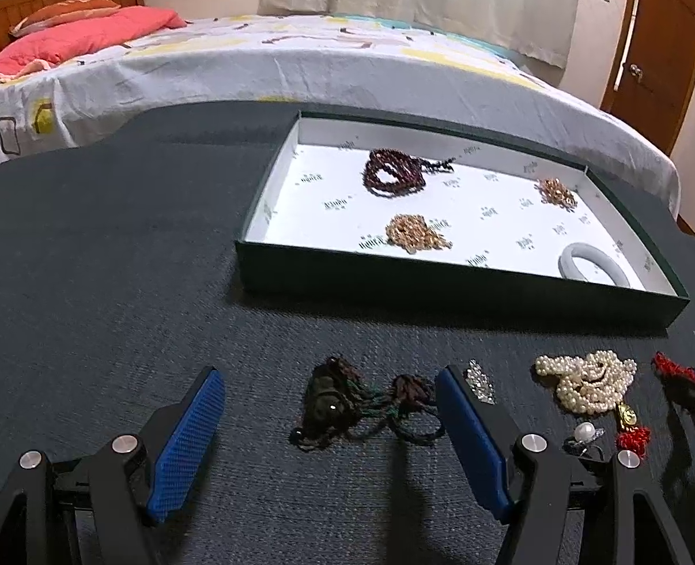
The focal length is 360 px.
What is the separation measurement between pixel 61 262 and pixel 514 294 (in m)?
0.285

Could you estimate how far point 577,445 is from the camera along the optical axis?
0.432 feet

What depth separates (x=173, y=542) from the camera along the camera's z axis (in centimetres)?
9.4

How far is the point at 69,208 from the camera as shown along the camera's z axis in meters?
0.227

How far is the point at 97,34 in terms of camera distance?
0.738 metres

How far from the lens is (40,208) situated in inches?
8.87

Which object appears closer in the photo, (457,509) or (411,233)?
(457,509)

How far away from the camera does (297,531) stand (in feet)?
0.350

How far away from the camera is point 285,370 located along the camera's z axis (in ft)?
0.512

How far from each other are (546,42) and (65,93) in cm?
208.9

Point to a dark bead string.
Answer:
[397,172]

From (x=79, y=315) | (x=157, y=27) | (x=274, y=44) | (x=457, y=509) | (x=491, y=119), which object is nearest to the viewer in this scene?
(x=457, y=509)

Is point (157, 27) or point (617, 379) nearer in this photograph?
point (617, 379)

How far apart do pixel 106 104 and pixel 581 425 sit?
784 mm

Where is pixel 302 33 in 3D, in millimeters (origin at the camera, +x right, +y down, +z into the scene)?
(-107, -640, 745)

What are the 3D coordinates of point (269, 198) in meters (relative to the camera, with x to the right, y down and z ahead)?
(-0.052, -0.056, 0.231)

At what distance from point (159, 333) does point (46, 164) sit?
1.070ft

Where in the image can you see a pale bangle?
(597, 258)

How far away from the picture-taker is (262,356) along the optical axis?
160 millimetres
